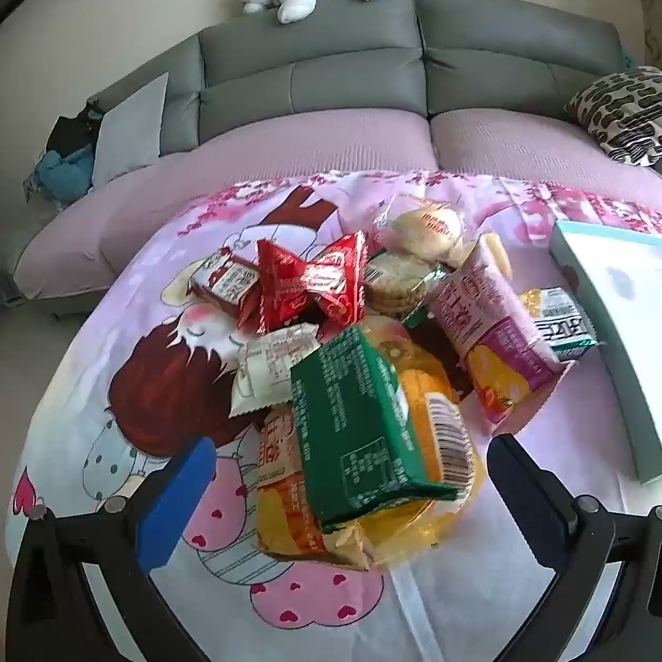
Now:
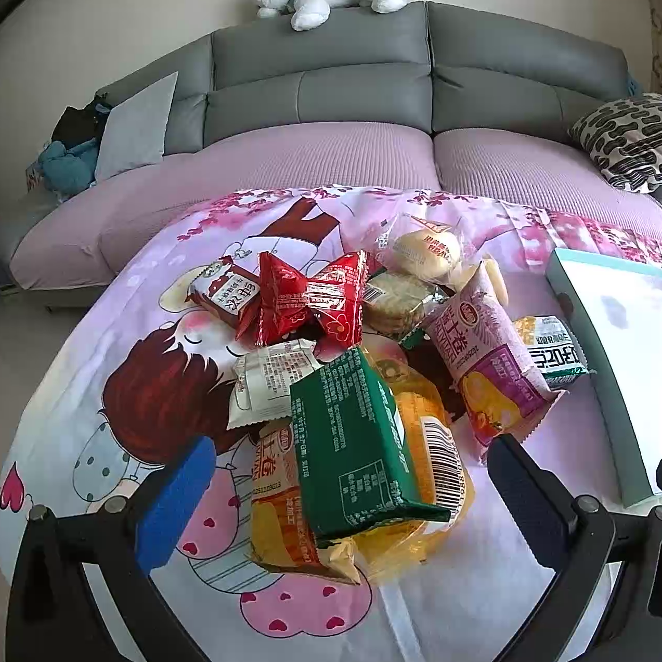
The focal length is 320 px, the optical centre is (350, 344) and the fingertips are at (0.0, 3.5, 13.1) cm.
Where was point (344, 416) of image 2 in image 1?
[344, 394]
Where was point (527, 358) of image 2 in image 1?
[533, 330]
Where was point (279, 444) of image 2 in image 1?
[282, 429]
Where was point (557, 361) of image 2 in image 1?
[565, 333]
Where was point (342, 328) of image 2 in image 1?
[343, 310]
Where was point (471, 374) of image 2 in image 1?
[477, 348]
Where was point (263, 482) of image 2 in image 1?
[267, 469]
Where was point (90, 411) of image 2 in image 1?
[97, 410]
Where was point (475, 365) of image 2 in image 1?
[480, 339]
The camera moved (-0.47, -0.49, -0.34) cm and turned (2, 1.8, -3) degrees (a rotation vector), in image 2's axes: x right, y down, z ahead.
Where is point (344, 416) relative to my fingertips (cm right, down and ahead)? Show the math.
Same point in image 1: (344, 394)
Lens distortion: small
Corrected for the turn = (344, 394) rotated by (-2, -1.8, 3) degrees = (331, 405)
Shift in x = 331 - 344 = -13 px
Pixels from centre = 331 - 350 = -19 px
Depth = (focal length * move right - pixels from centre * move ahead) / shift = (320 * (-0.47) - (-19) * (-0.34)) / (-13) = (-150.4 - 6.46) / (-13) = -156.86 / (-13) = 12.1 cm
Right of the camera = (x - centre x) * depth / focal length = (344 - 350) * 12.1 / 320 = -0.2 cm
Down from the camera = (y - centre y) * depth / focal length = (416 - 344) * 12.1 / 320 = 2.7 cm
From the fingertips = (right, down, depth) - fingertips = (-0.2, 2.7, 12.1) - (0.0, 3.5, 13.1) = (-0.2, -0.8, -1.0) cm
Between the fingers? maybe
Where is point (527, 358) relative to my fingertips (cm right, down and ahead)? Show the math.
Same point in image 1: (533, 330)
Lens distortion: too large to triangulate
Depth by eye: about 15.0 cm
Right of the camera: about 9.3 cm
Down from the camera: about 0.7 cm
From the fingertips = (right, down, depth) - fingertips = (9.3, 0.7, 15.0) - (0.0, 3.5, 13.1) = (9.3, -2.8, 1.9) cm
Between the fingers? no
